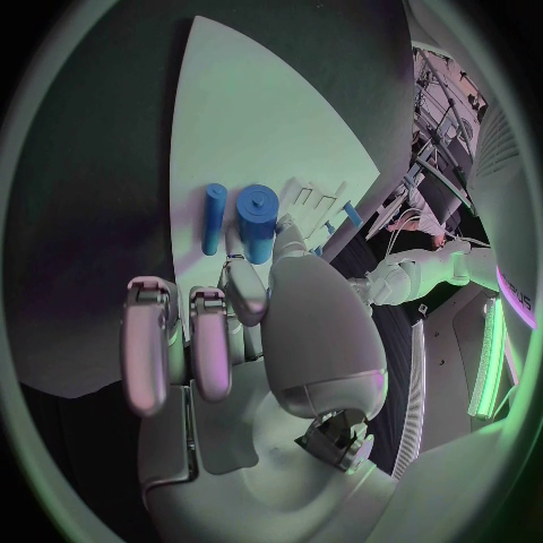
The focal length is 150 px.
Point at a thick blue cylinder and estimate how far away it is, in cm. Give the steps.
Position in the image: (257, 221)
Opposite edges: (238, 224), (275, 224)
Apparent size = 275 - 238 = 37 px
Physical size: about 2.9 cm
Depth = focal length * physical size / apparent size = 150 * 2.9 / 37 = 11.8 cm
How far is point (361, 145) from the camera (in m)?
0.159
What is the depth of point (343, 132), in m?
0.126
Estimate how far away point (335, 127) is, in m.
0.116
